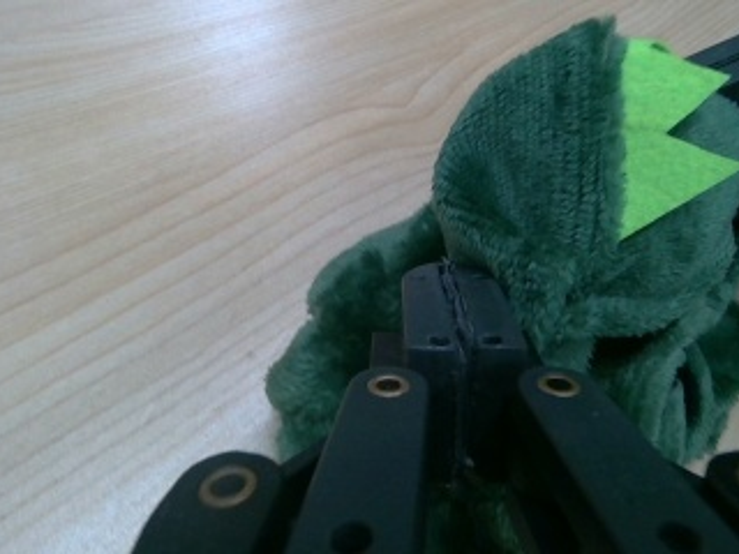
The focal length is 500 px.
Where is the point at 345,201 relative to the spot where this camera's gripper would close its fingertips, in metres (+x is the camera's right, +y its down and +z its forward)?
(-0.024, -0.037, 0.088)

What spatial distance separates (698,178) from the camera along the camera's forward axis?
0.273ft

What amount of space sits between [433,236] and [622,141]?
0.040 m

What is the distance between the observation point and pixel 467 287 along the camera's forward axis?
9.1 cm

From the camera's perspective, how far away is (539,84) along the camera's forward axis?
3.44 inches

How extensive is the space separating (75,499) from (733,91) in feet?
0.691

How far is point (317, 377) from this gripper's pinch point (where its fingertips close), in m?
0.030

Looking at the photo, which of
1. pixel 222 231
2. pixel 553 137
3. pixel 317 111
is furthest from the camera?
pixel 317 111

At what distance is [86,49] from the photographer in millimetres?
216

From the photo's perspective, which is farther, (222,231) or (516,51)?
(516,51)

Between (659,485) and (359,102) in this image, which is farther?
(359,102)

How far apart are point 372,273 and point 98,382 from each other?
0.100 m

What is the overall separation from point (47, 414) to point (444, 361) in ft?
0.414

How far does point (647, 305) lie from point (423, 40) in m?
0.217

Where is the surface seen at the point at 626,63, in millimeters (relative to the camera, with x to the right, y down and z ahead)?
(46, -38, 87)

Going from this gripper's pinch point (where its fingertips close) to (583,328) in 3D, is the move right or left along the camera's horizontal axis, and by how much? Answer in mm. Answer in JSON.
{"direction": "right", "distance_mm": 25}

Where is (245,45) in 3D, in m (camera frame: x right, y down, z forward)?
(-0.057, -0.108, 0.236)

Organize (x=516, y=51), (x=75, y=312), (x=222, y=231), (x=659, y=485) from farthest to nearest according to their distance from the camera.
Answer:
(x=516, y=51) → (x=222, y=231) → (x=75, y=312) → (x=659, y=485)

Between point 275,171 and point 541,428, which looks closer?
point 541,428

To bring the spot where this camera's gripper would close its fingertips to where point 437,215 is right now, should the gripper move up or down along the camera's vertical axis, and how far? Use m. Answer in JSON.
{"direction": "up", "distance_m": 0.020}

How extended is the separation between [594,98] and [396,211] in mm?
122

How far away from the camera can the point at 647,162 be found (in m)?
0.085

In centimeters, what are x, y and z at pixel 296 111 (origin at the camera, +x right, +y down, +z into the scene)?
(-3.2, -7.2, 22.1)

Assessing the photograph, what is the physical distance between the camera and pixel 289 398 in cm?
10.6

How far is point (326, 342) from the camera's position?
0.106 meters

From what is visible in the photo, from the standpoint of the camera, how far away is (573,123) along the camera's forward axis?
85 mm

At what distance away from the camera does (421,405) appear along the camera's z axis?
0.067 meters
